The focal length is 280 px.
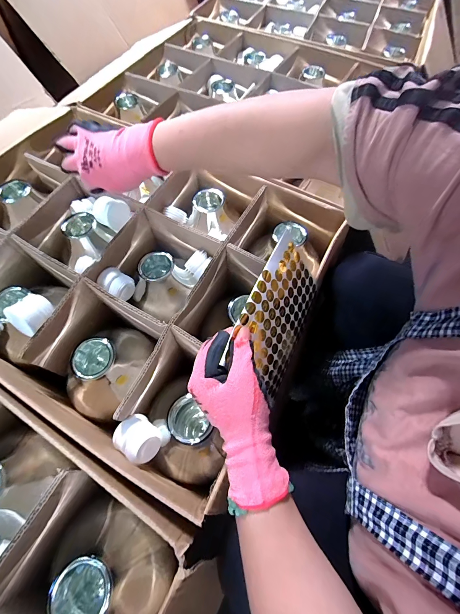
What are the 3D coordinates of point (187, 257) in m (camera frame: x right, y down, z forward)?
(-0.074, -0.084, 0.484)

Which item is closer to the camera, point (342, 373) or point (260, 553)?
point (260, 553)

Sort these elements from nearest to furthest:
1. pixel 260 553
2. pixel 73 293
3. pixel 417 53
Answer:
pixel 260 553 < pixel 73 293 < pixel 417 53

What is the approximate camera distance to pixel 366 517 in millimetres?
248

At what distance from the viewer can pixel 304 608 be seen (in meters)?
0.207

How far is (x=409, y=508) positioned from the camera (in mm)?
223

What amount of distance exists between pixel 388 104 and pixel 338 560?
0.414 m

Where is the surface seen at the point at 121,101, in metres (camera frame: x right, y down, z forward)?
(-0.226, -0.427, 0.587)

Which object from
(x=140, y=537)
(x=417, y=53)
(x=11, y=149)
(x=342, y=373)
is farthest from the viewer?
(x=417, y=53)

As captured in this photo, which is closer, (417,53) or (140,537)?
(140,537)

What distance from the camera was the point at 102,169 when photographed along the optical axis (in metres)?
0.335

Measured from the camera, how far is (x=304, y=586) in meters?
0.217

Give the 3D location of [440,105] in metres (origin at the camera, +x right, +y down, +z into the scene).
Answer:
(0.143, -0.137, 0.192)

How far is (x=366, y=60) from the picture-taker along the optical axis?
0.627 metres

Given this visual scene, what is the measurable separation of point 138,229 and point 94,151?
0.426 ft

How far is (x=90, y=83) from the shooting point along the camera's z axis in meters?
0.760

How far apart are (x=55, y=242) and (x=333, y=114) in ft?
1.521

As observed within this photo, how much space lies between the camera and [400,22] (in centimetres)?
75.3

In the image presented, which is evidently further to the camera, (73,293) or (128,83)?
(128,83)

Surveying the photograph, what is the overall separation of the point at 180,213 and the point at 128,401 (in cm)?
30.5

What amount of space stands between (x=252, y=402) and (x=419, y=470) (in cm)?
15.1

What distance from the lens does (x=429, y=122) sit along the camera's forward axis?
18.9 cm

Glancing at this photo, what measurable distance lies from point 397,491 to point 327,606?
0.102m
